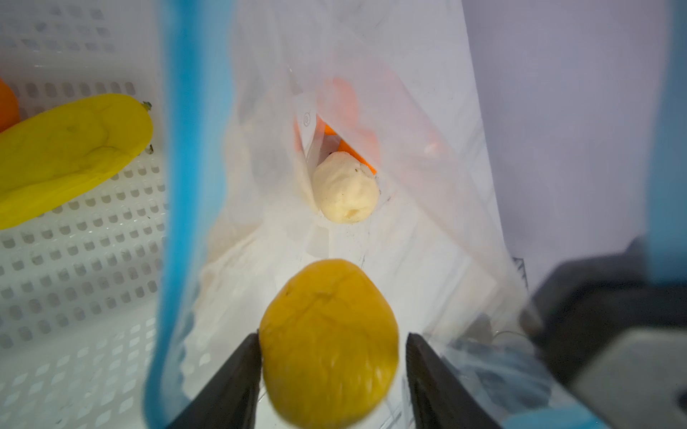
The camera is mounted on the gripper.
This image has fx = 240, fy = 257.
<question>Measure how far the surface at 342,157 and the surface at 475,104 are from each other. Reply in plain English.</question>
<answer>The distance is about 0.411 m.</answer>
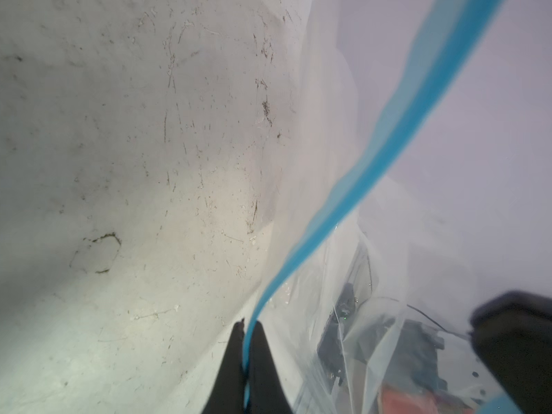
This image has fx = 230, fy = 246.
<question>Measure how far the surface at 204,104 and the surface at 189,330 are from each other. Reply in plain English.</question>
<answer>The distance is about 0.164 m.</answer>
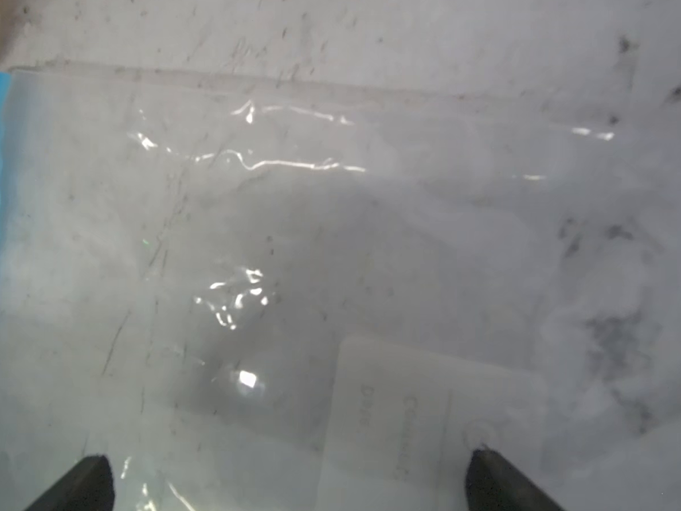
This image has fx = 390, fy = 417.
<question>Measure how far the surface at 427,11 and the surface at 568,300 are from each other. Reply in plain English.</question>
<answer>The distance is about 0.083 m.</answer>
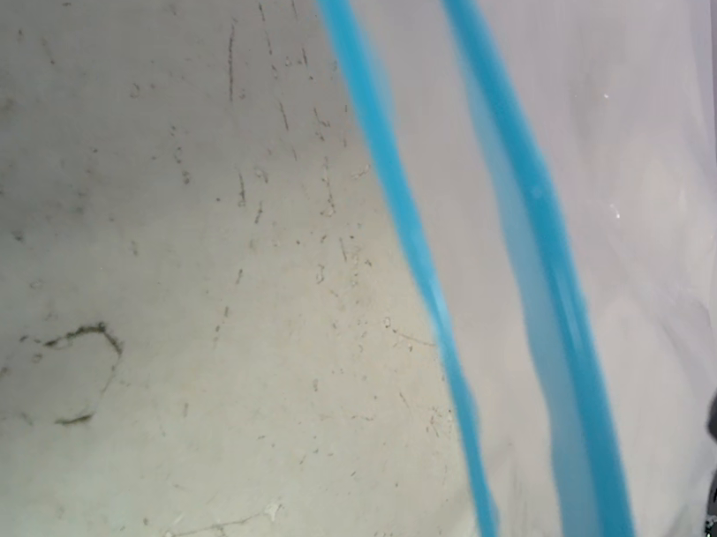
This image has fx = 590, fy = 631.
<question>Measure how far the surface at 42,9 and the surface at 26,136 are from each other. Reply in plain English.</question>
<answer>The distance is about 0.027 m.</answer>
